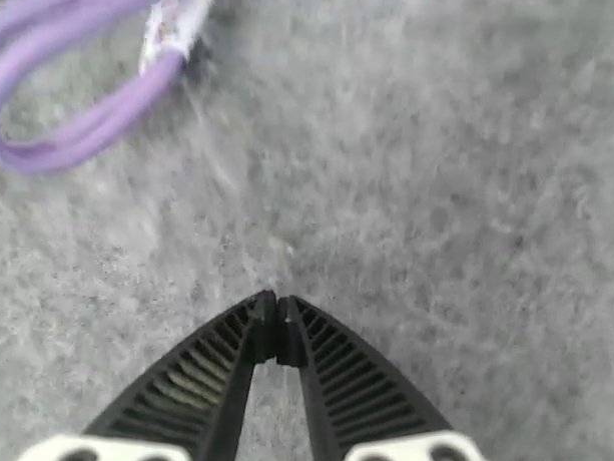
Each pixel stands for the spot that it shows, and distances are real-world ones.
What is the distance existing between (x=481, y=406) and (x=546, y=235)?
2.14 inches

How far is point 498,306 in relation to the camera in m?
0.134

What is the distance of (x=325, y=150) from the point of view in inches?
5.63

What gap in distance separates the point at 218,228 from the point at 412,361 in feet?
0.234

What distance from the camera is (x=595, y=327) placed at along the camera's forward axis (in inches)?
5.16

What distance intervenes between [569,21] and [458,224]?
0.243 feet

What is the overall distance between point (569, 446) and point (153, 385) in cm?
11.6

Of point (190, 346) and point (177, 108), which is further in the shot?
point (177, 108)

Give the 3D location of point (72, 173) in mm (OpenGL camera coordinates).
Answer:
(-75, 18, -147)

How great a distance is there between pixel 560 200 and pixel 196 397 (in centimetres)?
11.7

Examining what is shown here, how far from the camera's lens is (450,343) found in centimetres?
13.4

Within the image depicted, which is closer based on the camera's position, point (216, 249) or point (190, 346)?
point (190, 346)

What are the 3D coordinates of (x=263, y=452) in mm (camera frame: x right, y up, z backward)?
(-13, -65, -134)

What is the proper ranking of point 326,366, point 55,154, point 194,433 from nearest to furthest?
point 194,433 → point 326,366 → point 55,154

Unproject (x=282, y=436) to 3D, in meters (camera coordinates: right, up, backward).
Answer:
(-0.007, -0.061, -0.134)

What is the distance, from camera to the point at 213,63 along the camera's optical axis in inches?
5.86

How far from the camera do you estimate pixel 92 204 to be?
14.6 cm

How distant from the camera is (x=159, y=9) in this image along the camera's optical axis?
0.139 m

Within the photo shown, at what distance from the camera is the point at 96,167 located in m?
0.147

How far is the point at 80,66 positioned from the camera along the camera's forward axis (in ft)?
0.494

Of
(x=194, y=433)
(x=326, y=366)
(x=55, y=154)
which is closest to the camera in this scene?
(x=194, y=433)

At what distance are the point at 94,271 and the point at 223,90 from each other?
71 millimetres
